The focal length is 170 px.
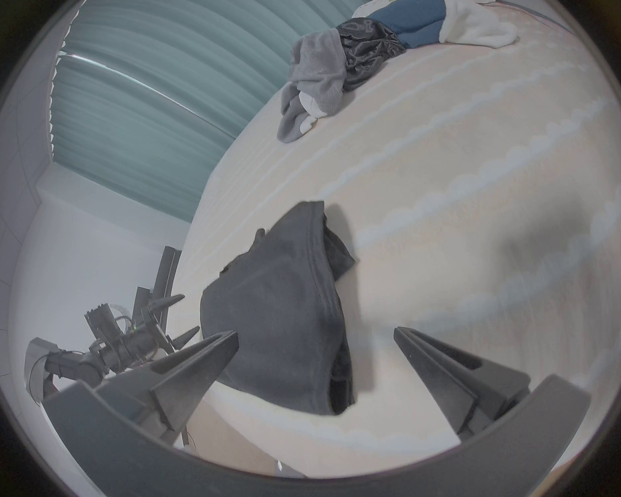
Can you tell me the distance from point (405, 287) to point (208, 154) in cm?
198.8

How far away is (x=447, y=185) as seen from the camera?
10.3 cm

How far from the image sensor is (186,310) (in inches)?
19.26

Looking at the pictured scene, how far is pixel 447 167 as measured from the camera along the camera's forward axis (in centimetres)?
10.5

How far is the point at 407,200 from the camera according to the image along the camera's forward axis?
0.405ft

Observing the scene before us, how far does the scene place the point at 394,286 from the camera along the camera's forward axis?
0.11 metres

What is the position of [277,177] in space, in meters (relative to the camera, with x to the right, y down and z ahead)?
(-0.059, -0.127, 0.293)

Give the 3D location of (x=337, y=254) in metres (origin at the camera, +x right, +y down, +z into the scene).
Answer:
(0.022, 0.005, 0.139)

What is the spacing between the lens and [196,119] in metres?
1.11

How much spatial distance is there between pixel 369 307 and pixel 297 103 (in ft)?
1.32

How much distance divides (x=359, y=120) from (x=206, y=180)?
208.6 centimetres

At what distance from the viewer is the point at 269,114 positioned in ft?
2.03

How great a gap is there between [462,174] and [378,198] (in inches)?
2.83

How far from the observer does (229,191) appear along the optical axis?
1.716 feet

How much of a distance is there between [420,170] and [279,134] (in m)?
0.32

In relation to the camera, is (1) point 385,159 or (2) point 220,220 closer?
(1) point 385,159

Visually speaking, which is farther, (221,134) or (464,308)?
(221,134)

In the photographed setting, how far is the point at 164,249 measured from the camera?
1964mm

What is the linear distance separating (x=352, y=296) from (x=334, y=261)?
32 millimetres

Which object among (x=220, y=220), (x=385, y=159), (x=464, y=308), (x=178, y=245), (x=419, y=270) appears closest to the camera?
(x=464, y=308)

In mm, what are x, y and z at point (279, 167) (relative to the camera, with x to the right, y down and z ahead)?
(-59, -155, 306)

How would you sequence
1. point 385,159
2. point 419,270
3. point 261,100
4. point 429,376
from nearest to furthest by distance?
point 429,376
point 419,270
point 385,159
point 261,100

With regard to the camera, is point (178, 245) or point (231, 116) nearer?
point (231, 116)
